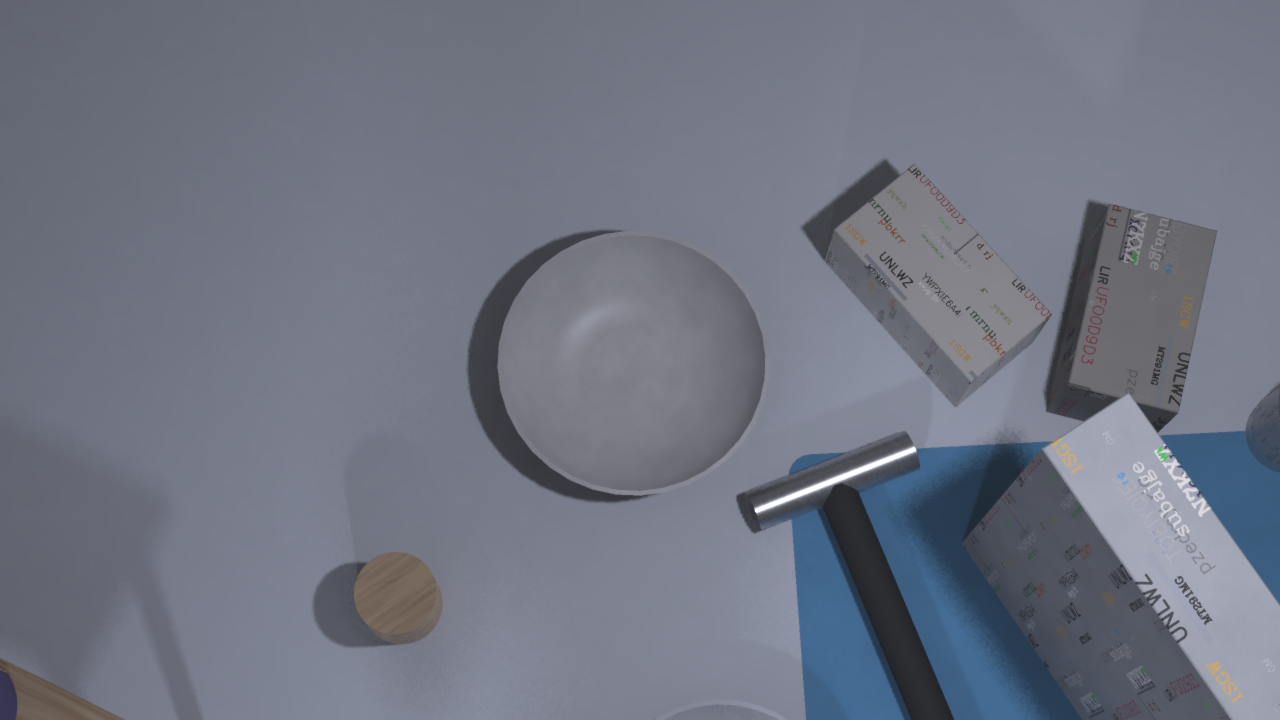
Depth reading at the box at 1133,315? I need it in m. about 1.5 metres
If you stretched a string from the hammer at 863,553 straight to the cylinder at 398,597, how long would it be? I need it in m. about 0.3 metres
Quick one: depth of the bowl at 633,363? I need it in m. about 1.5 metres
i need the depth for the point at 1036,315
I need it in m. about 1.5 metres
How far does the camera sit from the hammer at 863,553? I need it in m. about 1.5 metres
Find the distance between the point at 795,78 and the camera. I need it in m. about 1.6 metres
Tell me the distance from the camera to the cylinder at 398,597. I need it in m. about 1.4 metres
